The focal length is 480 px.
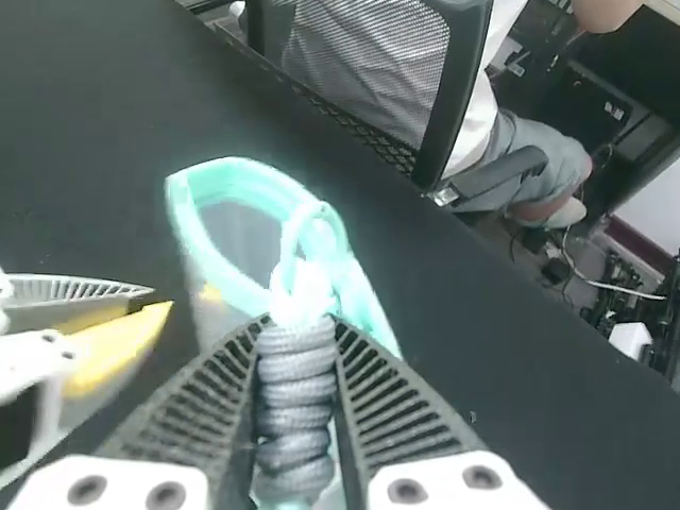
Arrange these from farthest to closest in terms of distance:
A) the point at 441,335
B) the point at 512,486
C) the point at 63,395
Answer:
the point at 441,335
the point at 63,395
the point at 512,486

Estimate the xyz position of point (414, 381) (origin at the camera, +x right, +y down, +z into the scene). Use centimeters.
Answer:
(1.7, 2.8, 9.9)

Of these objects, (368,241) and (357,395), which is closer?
(357,395)

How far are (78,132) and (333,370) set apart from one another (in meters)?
0.445

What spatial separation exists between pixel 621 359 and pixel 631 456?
0.293 feet

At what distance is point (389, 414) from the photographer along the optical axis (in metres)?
0.092

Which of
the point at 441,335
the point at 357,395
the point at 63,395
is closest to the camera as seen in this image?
the point at 357,395

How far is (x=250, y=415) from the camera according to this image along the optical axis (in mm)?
102

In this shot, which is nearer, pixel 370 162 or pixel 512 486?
pixel 512 486

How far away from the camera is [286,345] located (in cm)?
11.1

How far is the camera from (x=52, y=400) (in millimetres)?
156

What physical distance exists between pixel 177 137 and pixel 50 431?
0.376 m

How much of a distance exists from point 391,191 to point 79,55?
36.5 cm

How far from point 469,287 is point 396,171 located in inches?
6.05

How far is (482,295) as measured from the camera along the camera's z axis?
1.494 feet

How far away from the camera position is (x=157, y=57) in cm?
54.9

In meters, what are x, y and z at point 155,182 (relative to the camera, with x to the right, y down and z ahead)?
(-0.166, -0.061, 0.450)

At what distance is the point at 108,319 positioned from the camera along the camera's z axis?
0.738 feet

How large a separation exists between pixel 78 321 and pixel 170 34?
1.549 ft

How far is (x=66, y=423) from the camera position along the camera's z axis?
0.165 metres

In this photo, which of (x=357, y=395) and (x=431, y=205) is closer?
(x=357, y=395)

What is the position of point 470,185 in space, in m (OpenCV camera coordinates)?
(0.207, -0.095, 0.732)

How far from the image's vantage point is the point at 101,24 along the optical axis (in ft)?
1.826
